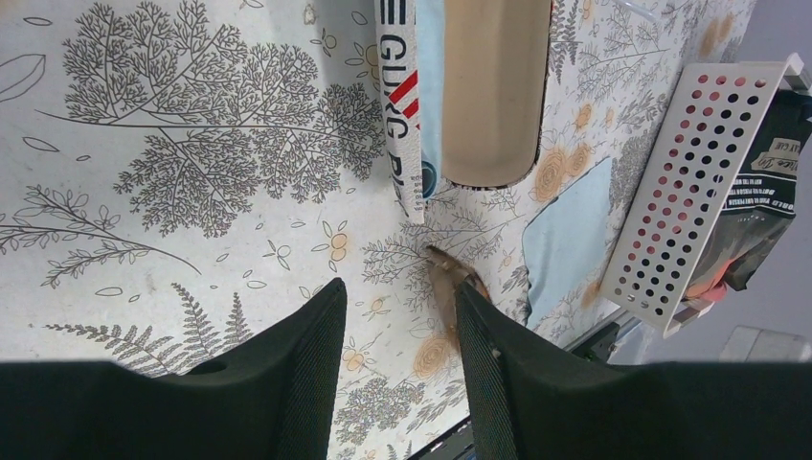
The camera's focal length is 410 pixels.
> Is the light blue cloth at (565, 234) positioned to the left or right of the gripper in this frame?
Right.
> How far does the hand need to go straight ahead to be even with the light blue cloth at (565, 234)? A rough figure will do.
0.17 m.
